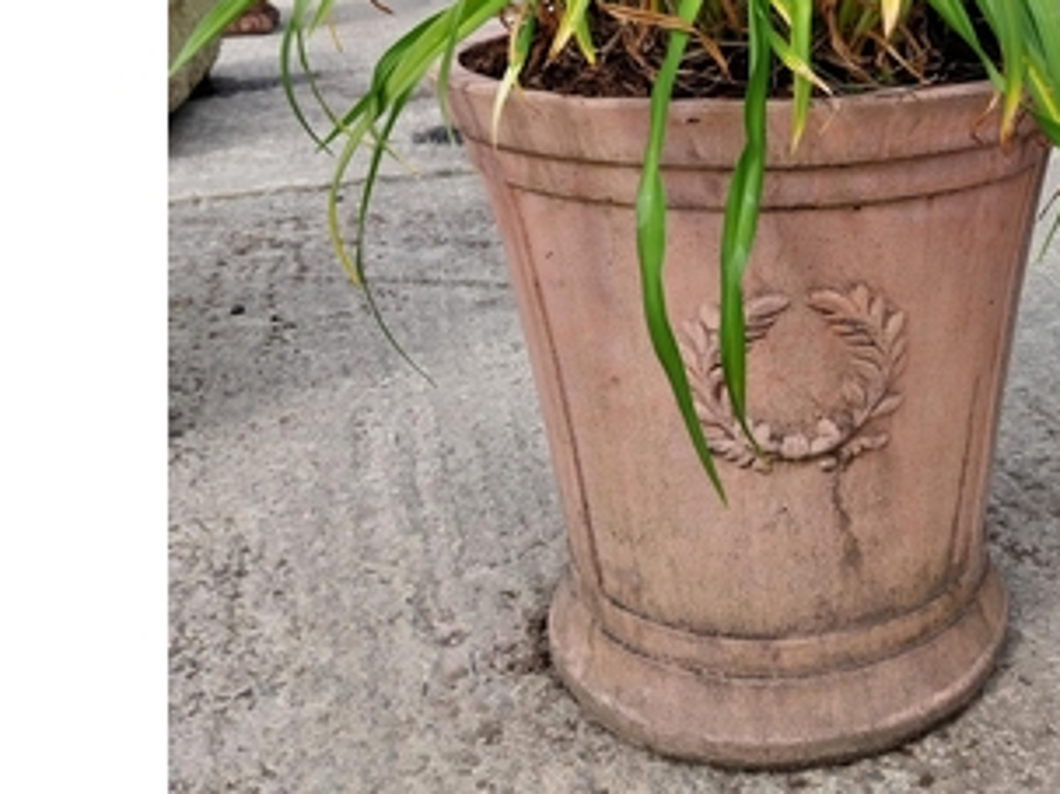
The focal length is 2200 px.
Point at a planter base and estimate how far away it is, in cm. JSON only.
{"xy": [778, 697], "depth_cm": 183.5}
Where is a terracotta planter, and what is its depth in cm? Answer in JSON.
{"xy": [830, 414], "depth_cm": 177.7}
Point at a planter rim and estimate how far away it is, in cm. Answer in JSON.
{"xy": [722, 124], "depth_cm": 168.2}
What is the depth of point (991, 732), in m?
1.862
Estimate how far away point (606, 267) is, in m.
1.768
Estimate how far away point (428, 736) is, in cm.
187.5
